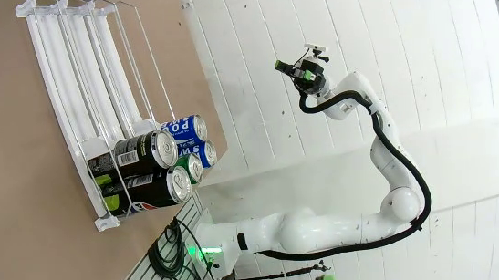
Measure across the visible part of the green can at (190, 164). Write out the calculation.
True size ≈ 5.0 cm
Opposite edges: (182, 156), (202, 178)
Size in the image = sqrt((202 - 182)^2 + (178 - 156)^2) = 30 px
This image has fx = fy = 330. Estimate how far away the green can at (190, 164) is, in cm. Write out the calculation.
Depth = focal length * true size / size in the image = 330 * 5.0 / 30 = 55.0 cm
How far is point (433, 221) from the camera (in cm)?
203.8
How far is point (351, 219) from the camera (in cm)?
94.0
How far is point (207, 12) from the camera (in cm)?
181.8
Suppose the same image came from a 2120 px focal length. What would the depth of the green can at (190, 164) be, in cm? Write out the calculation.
Depth = focal length * true size / size in the image = 2120 * 5.0 / 30 = 353.3 cm
